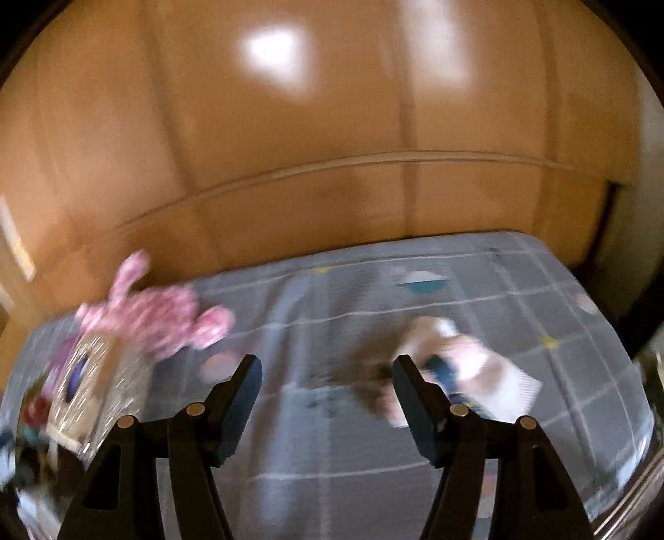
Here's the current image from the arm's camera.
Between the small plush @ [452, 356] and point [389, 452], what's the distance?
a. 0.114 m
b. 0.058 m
a.
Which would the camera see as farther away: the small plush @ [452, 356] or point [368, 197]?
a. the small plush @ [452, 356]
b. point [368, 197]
b.
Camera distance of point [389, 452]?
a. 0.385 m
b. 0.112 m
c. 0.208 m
c.
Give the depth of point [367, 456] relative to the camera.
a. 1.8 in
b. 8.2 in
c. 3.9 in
b.
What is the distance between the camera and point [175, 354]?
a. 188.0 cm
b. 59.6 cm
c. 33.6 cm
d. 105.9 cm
c.
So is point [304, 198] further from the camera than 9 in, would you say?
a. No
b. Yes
b.
